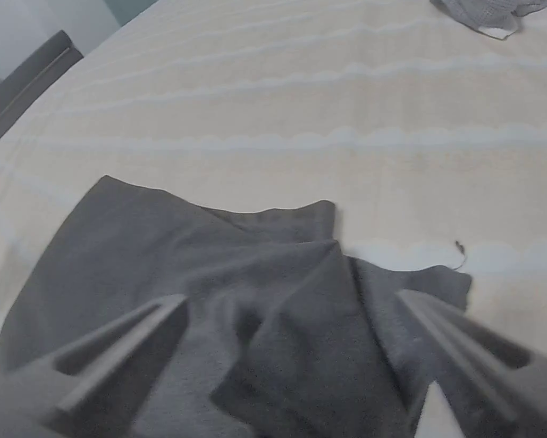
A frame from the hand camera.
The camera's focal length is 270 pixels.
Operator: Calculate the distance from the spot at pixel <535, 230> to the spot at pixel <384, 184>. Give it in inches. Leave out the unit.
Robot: 3.3
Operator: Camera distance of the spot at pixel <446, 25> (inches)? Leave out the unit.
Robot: 7.4
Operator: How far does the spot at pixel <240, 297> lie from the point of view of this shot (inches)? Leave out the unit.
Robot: 5.3
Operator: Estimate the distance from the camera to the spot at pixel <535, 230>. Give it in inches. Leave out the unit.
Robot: 4.0
